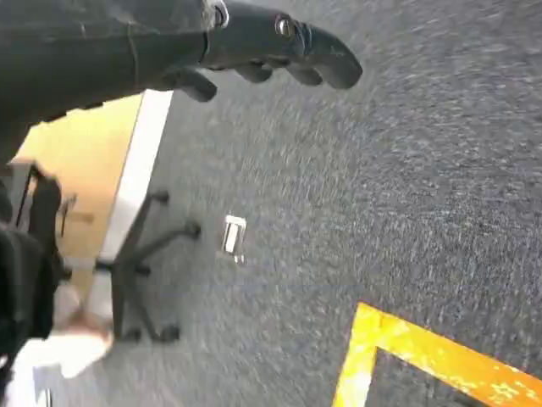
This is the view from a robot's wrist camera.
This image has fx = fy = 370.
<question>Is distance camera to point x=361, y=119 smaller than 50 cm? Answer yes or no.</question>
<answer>No.</answer>
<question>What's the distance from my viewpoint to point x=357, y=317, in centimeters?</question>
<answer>~70.2 cm.</answer>
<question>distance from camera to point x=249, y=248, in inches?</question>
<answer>~40.1 in.</answer>
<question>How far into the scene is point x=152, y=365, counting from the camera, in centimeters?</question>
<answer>~131.4 cm.</answer>
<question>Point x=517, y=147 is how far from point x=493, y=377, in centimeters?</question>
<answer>~33.6 cm.</answer>
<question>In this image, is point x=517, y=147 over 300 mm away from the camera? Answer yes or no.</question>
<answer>Yes.</answer>
